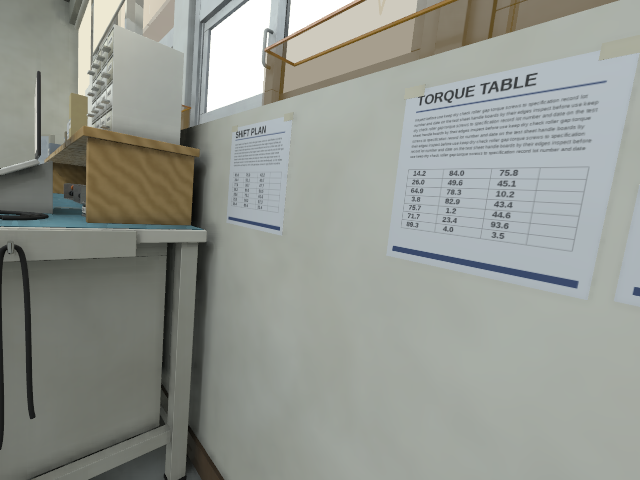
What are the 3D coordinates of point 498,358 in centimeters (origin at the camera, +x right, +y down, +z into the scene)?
(20.2, 13.4, 33.8)

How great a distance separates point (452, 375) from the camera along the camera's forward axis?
0.375m

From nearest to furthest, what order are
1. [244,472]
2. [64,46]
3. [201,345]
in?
[244,472] < [201,345] < [64,46]

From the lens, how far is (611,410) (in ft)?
0.894

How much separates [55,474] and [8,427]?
156mm

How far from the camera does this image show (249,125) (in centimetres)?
71.0

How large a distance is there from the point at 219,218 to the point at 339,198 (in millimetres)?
445

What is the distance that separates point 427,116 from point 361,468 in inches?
21.32

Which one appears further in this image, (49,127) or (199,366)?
(49,127)

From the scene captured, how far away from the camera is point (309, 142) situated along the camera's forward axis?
561 mm

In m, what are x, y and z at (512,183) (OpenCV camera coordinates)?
(0.210, -0.062, 0.326)

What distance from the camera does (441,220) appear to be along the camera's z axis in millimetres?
382

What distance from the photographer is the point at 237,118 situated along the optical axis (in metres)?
0.751

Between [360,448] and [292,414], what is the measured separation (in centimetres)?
17.3

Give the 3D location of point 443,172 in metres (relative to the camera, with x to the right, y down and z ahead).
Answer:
(0.157, -0.086, 0.380)

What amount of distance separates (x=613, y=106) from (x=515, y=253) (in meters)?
0.155

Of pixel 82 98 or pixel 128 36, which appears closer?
pixel 128 36

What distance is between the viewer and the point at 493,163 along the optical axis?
1.113 ft

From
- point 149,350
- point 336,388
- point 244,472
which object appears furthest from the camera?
point 149,350

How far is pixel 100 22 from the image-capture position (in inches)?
100.98

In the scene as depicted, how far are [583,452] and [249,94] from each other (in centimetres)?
110.7

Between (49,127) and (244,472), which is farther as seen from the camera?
(49,127)

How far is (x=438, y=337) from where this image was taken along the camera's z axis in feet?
1.270
